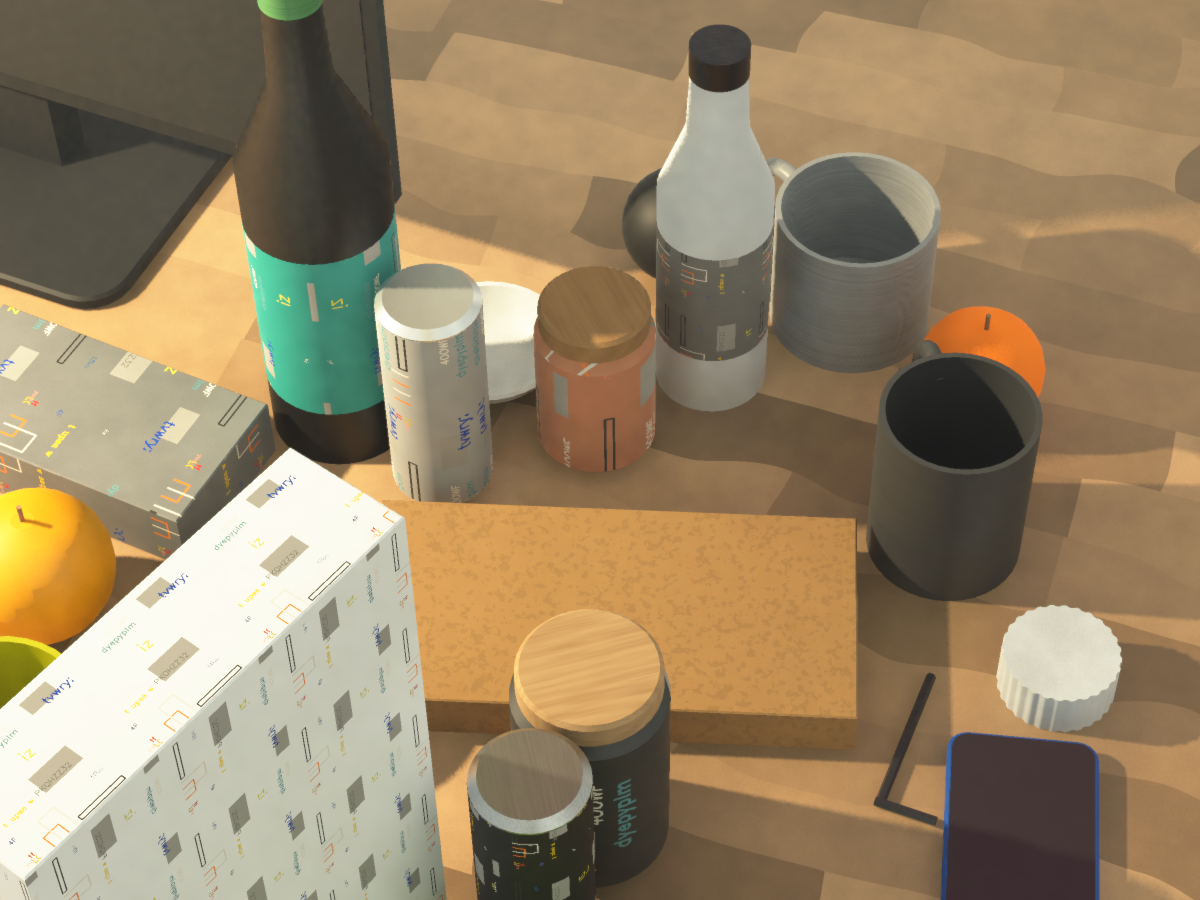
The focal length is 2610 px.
depth reading for the surface at <873, 215> (m): 1.45
the mug at <852, 228> depth estimate (m): 1.46
closer to viewer the surface at <512, 170> vs the bottle at <714, 236>: bottle at <714, 236>
sensor-to-jar at <595, 369> distance (m): 1.31
camera-to-surface at <469, 898> distance (m): 1.21
proximity winner the surface at <1009, 652> vs the surface at <305, 816>: surface at <305, 816>
distance camera to the surface at <543, 228> (m): 1.50
depth reading for the surface at <533, 506> (m): 1.33
